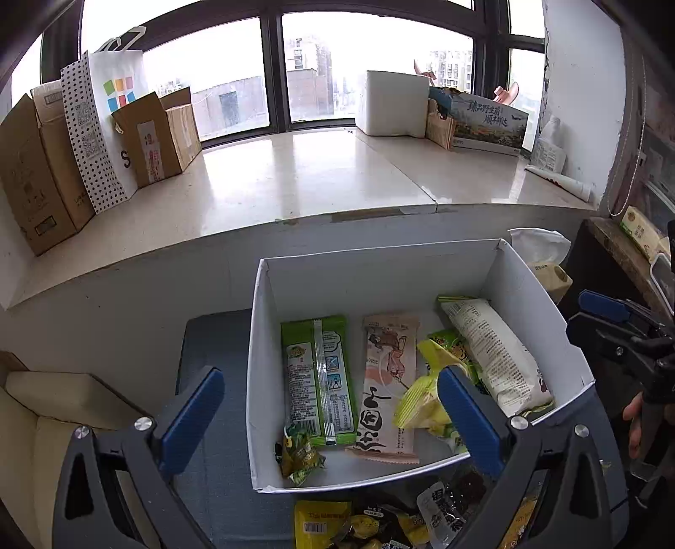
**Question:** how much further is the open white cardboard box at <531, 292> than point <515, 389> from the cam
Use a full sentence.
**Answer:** Along the optical axis, the open white cardboard box at <531, 292> lies beyond point <515, 389> by 1.3 in.

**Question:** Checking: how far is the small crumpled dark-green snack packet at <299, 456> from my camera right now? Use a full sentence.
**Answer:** The small crumpled dark-green snack packet at <299, 456> has a depth from the camera of 7.1 in.

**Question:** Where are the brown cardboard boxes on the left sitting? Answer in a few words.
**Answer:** On a windowsill

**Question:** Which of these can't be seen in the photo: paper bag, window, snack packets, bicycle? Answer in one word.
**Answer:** Bicycle

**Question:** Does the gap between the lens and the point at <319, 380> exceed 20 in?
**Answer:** no

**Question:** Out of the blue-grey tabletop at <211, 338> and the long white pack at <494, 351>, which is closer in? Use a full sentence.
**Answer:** Out of the blue-grey tabletop at <211, 338> and the long white pack at <494, 351>, closest to the camera is the long white pack.

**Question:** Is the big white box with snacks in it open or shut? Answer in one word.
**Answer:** Open

